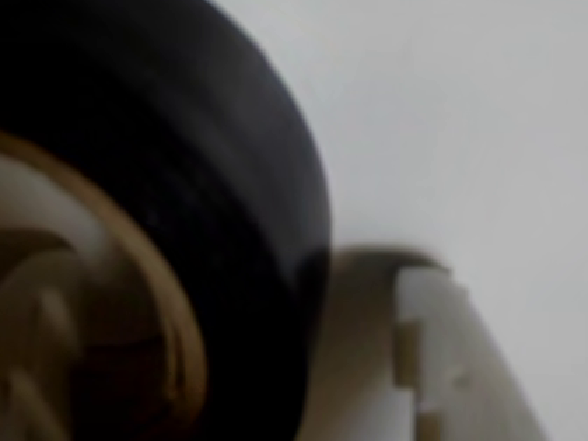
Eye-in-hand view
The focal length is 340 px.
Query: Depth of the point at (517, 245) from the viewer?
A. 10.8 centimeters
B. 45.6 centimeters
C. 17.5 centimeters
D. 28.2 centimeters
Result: A.
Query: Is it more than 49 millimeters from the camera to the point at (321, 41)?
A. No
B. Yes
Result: B.
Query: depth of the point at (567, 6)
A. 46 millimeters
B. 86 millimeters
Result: B.
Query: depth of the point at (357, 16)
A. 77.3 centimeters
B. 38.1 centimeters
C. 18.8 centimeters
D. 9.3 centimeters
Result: D.
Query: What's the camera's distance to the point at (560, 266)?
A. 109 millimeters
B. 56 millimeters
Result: A.
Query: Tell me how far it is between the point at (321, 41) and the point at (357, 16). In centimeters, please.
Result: 1.2 centimeters
